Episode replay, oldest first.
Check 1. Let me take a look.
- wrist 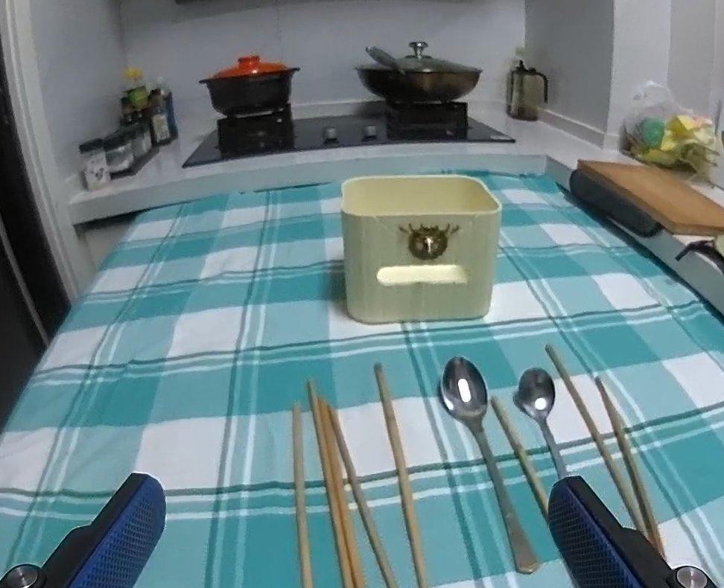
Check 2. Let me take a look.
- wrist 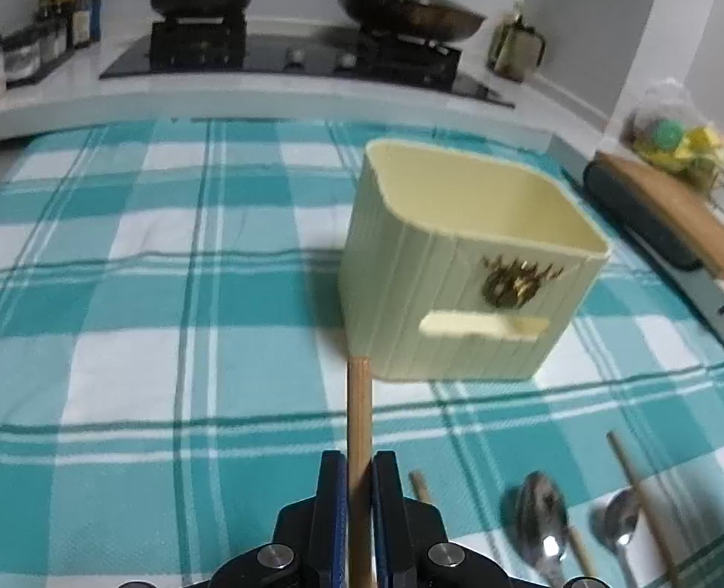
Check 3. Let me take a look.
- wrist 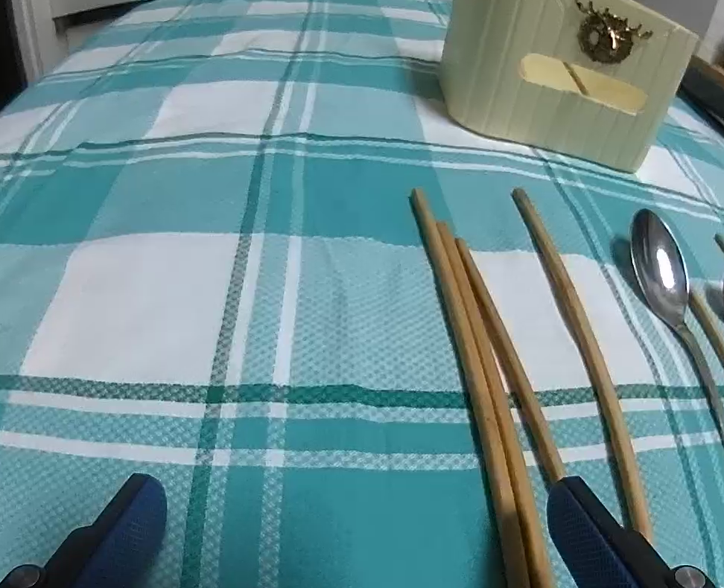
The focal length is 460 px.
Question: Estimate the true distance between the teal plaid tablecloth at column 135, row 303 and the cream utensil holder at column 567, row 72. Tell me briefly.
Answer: Straight line: 27.5 cm.

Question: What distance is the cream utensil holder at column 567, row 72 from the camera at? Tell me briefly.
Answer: 24.9 cm, roughly.

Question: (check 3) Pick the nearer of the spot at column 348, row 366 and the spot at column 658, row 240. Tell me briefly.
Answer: I'd say the spot at column 348, row 366.

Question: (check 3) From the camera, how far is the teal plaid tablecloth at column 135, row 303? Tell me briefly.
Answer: Approximately 16.2 cm.

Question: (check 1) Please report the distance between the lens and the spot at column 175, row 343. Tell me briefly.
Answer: I'd estimate 47.0 cm.

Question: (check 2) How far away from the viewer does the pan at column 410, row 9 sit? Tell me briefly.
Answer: Roughly 73.0 cm from the viewpoint.

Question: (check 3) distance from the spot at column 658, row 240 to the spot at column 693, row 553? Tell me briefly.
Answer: The distance is about 15.1 cm.

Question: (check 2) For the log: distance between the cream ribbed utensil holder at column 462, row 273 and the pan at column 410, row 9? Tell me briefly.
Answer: About 70.2 cm, straight-line.

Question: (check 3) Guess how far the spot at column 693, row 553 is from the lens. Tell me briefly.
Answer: About 11.1 cm.

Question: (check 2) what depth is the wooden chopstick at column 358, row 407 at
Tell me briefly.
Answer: It's roughly 13.8 cm from the lens.

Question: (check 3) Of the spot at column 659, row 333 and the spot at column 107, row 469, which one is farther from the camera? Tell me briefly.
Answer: The spot at column 659, row 333 is more distant.

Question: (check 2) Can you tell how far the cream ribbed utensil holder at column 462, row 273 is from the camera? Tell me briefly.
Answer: The camera is 25.7 cm from the cream ribbed utensil holder at column 462, row 273.

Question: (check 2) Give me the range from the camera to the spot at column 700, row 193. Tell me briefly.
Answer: Around 77.9 cm.

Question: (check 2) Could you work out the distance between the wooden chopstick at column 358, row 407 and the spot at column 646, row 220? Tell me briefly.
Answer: Around 60.5 cm.

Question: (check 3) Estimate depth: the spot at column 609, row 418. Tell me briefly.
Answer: Around 14.5 cm.

